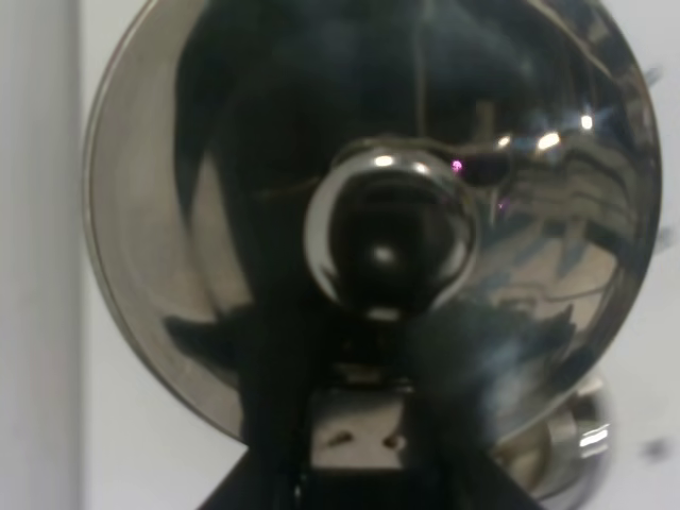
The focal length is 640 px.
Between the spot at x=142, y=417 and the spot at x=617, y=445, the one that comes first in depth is the spot at x=617, y=445.
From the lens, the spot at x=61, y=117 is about 449 mm away.
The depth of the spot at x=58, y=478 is 439 mm.
